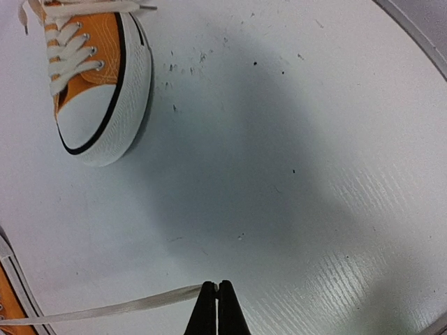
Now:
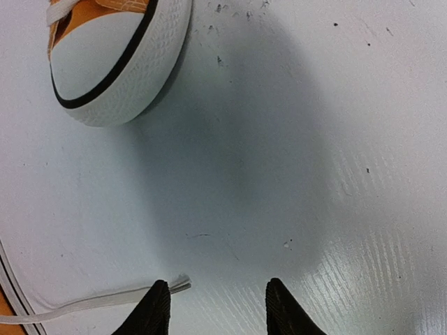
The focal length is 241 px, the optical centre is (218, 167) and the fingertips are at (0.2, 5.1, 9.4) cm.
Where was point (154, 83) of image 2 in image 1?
[130, 132]
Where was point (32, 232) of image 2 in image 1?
[51, 258]
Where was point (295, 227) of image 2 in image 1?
[245, 224]
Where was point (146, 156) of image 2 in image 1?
[134, 183]
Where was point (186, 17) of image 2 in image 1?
[147, 79]
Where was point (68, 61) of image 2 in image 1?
[70, 121]
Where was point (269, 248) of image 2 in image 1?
[228, 242]
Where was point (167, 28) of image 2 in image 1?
[133, 92]
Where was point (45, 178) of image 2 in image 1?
[60, 211]
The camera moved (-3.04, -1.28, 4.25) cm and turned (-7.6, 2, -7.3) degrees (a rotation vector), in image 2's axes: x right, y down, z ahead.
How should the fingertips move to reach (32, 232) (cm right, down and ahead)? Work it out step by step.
Same point in image 1: (51, 258)
Lens distortion: too large to triangulate
Estimated depth ≈ 17.7 cm
Right of the camera ≈ -17.7 cm
Down from the camera ≈ 6.2 cm
From the fingertips = (right, down, depth) - fingertips = (-17.7, 6.2, 17.7) - (0.2, 5.1, 9.4) = (-17.9, 1.1, 8.3) cm
Between the fingers? no
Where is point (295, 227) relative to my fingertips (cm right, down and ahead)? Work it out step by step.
Same point in image 1: (245, 224)
Lens distortion: small
Corrected for the turn = (245, 224) rotated by (7.6, -2, 7.3) degrees = (231, 193)
Shift in x = 231 - 295 = -64 px
Pixels from centre = 231 - 218 = 13 px
Depth = (focal length × move right - pixels from centre × move ahead) / shift = (241 × (-3.04) - 13 × 4.25) / (-64) = (-732.64 - 55.25) / (-64) = -787.89 / (-64) = 12.3 cm
Right of the camera ≈ 4.1 cm
Down from the camera ≈ 3.2 cm
From the fingertips = (right, down, depth) - fingertips = (4.1, 3.2, 12.3) - (0.2, 5.1, 9.4) = (3.9, -1.9, 2.9) cm
Between the fingers? no
